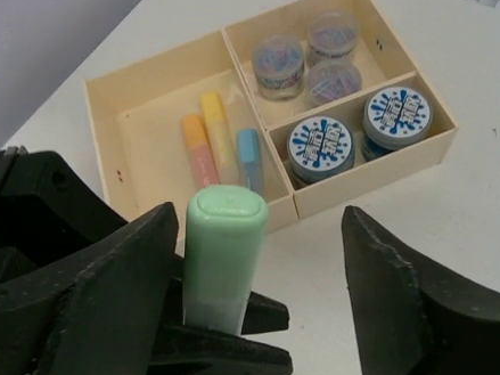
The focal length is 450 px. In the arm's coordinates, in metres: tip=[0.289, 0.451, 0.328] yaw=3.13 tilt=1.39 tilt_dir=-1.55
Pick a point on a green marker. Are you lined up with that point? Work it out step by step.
Green marker: at (227, 214)
Going straight down, the gripper lands at: (258, 217)
Error right in the image: about -0.004 m
Error up in the image: about -0.009 m
Image right, in the arm's axes = (cos(yaw), sin(yaw)) = (cos(3.13), sin(3.13)) = (-1.000, 0.012)
Image up, in the arm's axes = (-sin(yaw), cos(yaw)) = (-0.012, -1.000)
Move = error right * image right + error up * image up = -0.004 * (-1.000, 0.012) + (-0.009) * (-0.012, -1.000) = (0.004, 0.009) m
New position = tip + move = (0.289, 0.451) + (0.004, 0.009) = (0.293, 0.460) m
Distance to move = sqrt(0.004^2 + 0.009^2) = 0.010 m
Lined up (within 0.02 m)? 0.010 < 0.02, so yes
